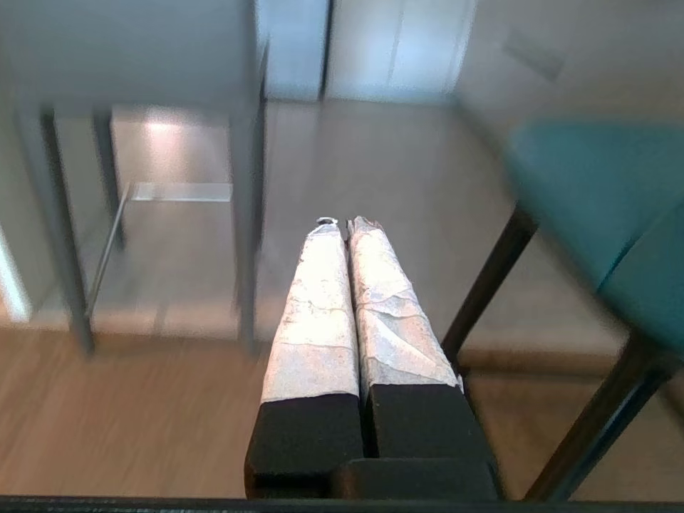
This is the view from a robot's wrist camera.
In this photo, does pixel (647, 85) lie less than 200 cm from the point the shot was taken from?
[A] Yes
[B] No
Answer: A
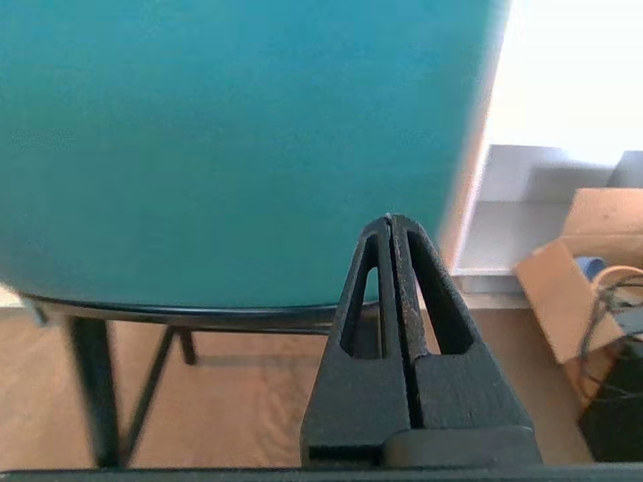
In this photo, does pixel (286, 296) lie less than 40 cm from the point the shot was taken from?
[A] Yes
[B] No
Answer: A
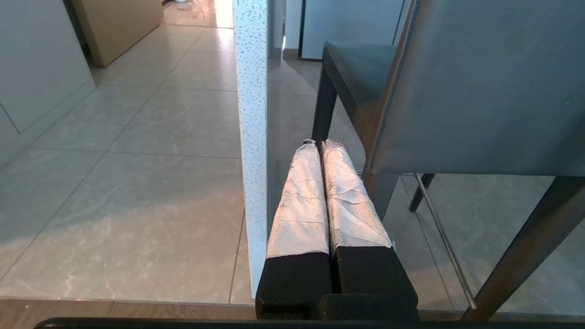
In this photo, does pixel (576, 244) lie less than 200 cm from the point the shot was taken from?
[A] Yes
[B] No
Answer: A
